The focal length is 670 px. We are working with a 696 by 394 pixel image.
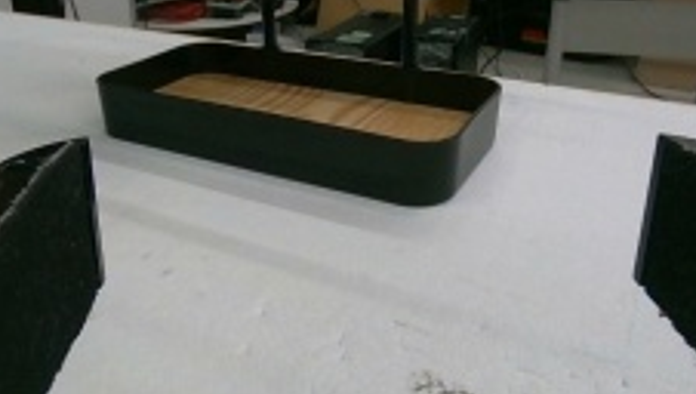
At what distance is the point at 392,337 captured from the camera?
0.21 metres

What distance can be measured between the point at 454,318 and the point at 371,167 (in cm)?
8.6

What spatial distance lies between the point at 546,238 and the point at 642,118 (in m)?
0.15

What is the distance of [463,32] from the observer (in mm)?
1786

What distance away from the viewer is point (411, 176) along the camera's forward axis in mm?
280

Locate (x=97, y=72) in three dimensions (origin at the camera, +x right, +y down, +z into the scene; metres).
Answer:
(-0.179, -0.089, 0.460)

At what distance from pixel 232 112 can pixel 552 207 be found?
14.6 centimetres

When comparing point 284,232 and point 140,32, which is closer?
point 284,232

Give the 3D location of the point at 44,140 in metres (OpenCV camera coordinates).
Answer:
(-0.165, -0.031, 0.350)

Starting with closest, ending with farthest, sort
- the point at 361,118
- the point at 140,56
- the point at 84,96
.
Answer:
the point at 361,118, the point at 84,96, the point at 140,56

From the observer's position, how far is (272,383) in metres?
0.19

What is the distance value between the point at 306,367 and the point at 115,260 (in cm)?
9.3

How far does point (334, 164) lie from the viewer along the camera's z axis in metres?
0.29

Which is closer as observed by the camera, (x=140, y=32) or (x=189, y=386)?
(x=189, y=386)

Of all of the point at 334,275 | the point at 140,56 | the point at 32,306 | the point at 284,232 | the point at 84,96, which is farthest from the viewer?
the point at 140,56

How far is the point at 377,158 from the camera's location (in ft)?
0.93

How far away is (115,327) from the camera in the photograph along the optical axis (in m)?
0.21

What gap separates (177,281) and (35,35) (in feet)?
1.39

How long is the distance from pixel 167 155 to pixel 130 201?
4.9 centimetres

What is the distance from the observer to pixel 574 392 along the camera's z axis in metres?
0.19

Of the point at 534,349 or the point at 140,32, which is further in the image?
the point at 140,32

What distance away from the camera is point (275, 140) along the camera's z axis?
30.1cm

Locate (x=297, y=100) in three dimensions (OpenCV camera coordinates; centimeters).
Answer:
(-2.9, -5.5, 37.7)
